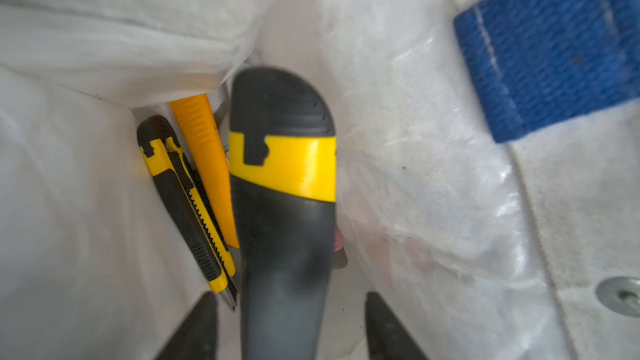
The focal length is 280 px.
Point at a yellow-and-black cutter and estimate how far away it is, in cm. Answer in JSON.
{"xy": [157, 141], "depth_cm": 21.3}
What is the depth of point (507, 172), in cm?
8.9
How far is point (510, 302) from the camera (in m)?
0.10
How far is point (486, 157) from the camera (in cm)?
9.1
